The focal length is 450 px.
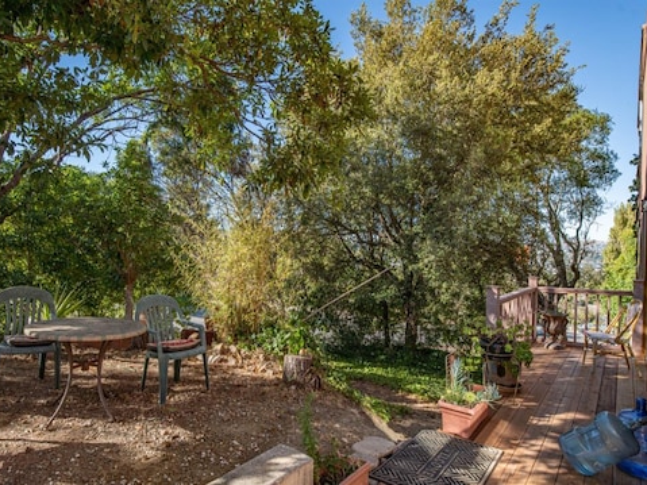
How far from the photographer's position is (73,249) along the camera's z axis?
6.50m

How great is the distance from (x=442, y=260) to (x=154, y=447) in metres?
6.25

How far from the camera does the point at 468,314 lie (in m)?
8.42

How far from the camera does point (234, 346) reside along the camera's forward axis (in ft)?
17.9

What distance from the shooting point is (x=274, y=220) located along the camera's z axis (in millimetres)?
7268

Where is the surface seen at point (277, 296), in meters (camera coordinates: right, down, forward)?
(-0.66, 0.77, 6.42)

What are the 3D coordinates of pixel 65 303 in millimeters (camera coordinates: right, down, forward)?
(-3082, 726, 5190)

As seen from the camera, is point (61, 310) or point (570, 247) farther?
point (570, 247)

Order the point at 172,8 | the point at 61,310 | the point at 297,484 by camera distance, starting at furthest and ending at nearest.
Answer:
the point at 61,310 > the point at 172,8 > the point at 297,484

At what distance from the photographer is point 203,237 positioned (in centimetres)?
707

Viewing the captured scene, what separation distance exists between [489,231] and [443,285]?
4.58 ft

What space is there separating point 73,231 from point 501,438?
6.06 meters

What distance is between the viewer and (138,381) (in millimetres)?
4184

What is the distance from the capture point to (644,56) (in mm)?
8615

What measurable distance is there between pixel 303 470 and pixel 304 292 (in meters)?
6.90

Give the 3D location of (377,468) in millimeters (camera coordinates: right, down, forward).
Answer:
(357, 1524, 3111)

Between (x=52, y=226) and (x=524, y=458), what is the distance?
616 centimetres

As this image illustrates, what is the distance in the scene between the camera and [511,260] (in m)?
9.36

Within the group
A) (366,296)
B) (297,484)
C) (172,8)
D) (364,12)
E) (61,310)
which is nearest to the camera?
(297,484)

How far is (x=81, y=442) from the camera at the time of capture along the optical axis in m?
2.81

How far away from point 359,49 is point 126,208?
8447mm

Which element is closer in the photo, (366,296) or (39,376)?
(39,376)

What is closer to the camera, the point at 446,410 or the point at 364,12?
the point at 446,410
